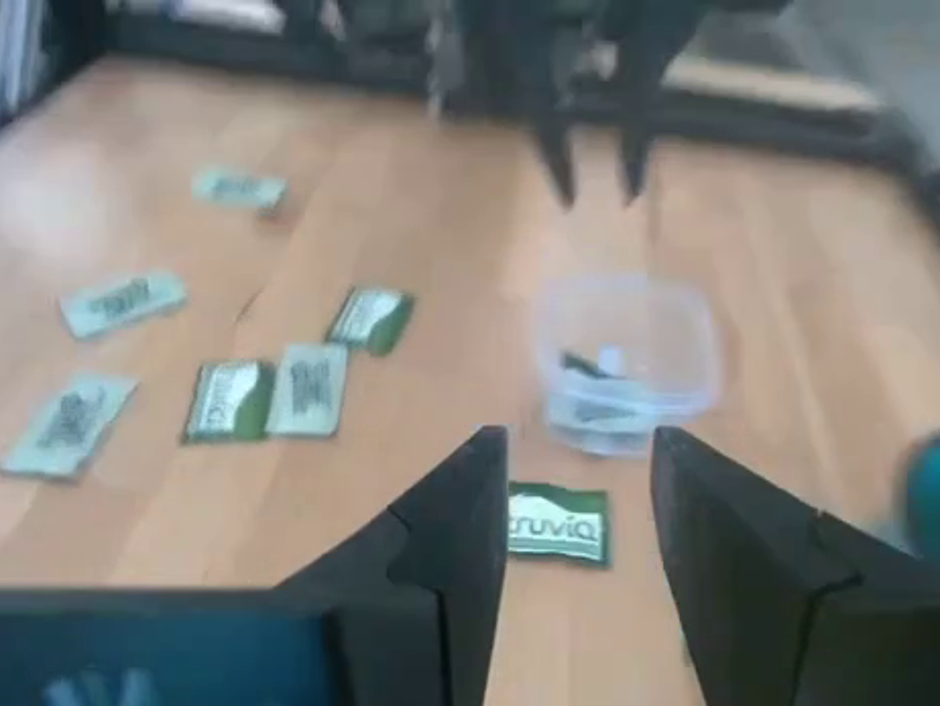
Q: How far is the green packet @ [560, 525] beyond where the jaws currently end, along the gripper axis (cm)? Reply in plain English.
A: The remaining forward travel before the fingers are even with the green packet @ [560, 525] is 15.9 cm.
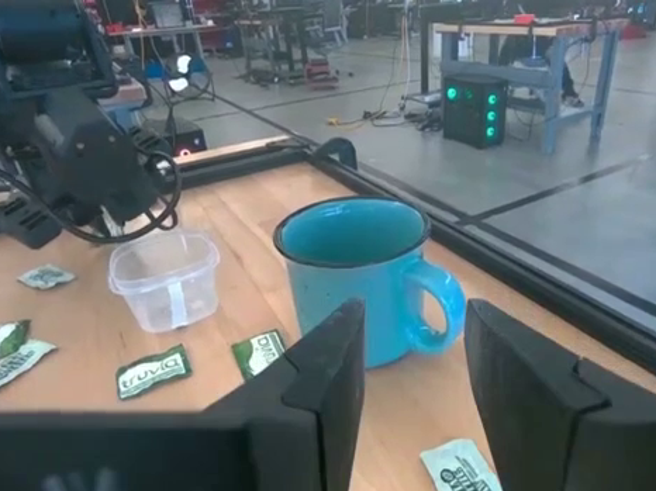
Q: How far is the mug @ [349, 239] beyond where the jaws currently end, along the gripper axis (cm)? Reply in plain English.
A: The remaining forward travel before the fingers are even with the mug @ [349, 239] is 26.4 cm.
